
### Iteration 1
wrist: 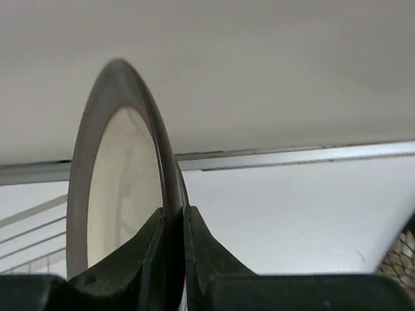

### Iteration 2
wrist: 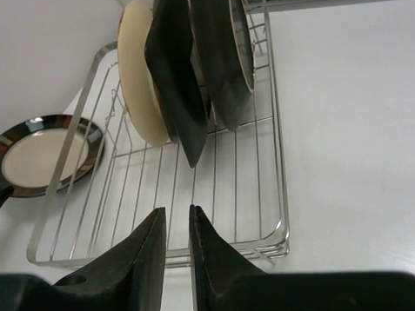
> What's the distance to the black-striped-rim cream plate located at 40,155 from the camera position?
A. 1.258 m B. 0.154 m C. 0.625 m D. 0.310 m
C.
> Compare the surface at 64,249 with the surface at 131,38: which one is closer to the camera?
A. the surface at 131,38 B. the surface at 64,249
A.
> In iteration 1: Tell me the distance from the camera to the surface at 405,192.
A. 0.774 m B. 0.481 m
B.
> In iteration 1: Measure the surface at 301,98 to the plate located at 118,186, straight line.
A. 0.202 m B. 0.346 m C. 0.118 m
B.
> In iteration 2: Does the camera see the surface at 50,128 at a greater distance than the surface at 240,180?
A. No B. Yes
B.
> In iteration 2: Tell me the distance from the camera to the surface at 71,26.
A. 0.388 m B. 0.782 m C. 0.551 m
B.
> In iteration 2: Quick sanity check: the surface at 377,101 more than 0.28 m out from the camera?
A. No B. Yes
B.
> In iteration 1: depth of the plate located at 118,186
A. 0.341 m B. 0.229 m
B.
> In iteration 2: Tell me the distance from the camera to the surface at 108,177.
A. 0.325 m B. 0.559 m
B.
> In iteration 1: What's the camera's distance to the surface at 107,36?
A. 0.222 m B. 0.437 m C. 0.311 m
B.
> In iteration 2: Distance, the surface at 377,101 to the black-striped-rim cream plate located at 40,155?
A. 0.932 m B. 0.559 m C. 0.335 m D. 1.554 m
B.
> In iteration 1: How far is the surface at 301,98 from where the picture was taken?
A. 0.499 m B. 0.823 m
A.
